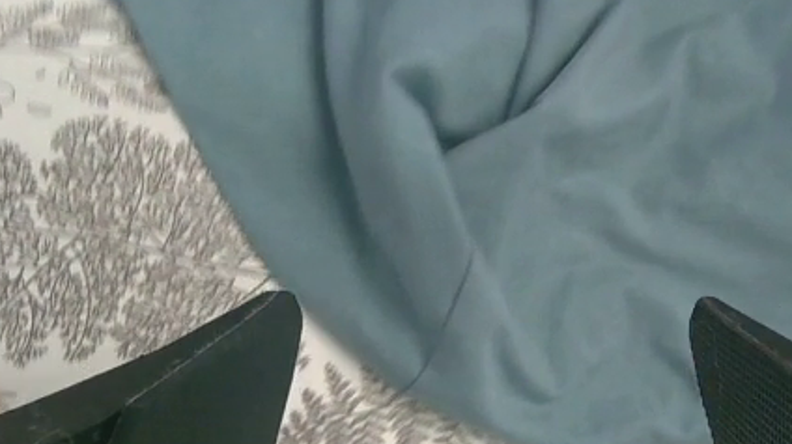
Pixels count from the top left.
How big is the sideways gap from the hand to the teal shirt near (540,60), and which way? [mm] Roughly is fine. Just the number. Count left as positive.
-18
fingertips to the teal shirt, forward component along the gripper's pointing direction only? [mm] Roughly is fine. Just the number.
146
